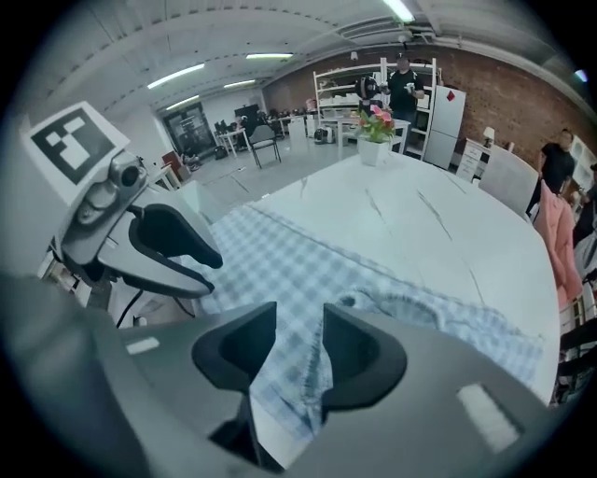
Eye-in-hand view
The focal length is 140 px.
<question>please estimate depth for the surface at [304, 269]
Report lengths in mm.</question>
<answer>167 mm</answer>
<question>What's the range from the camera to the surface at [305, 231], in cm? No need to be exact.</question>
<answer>21 cm</answer>
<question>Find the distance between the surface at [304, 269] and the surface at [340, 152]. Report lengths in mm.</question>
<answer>2114 mm</answer>
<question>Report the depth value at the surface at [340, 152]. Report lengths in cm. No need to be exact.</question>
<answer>181 cm</answer>
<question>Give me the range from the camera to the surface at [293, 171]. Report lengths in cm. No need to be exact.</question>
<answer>231 cm</answer>
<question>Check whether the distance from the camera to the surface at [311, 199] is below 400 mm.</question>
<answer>Yes</answer>
